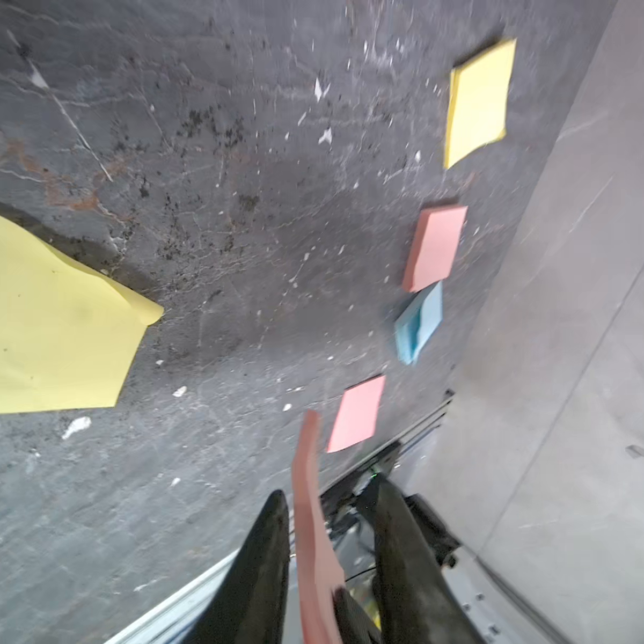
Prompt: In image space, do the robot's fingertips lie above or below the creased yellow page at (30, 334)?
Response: below

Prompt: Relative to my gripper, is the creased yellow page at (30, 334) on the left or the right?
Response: left

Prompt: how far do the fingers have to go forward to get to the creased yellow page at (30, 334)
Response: 5.9 cm

